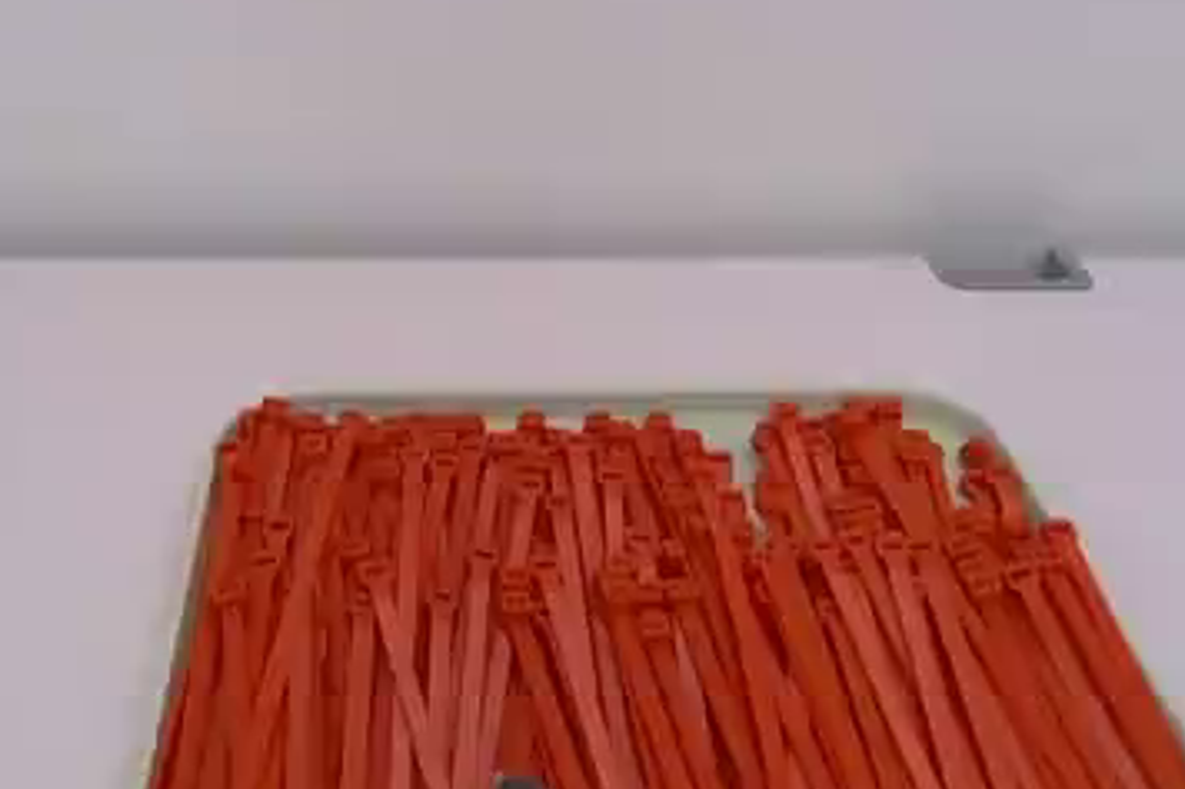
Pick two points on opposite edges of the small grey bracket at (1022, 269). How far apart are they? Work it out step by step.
Physical size: about 6.6 cm
Endpoints: (933, 269), (1086, 269)
Apparent size = 1086 - 933 = 153 px
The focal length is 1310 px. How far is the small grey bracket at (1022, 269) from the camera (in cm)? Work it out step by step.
Distance = focal length * physical size / apparent size = 1310 * 6.6 / 153 = 56.5 cm
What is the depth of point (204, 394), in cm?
47.1
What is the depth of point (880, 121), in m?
0.568
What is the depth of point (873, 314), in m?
0.531
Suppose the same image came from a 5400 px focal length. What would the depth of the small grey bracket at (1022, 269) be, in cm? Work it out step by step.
Distance = focal length * physical size / apparent size = 5400 * 6.6 / 153 = 232.9 cm
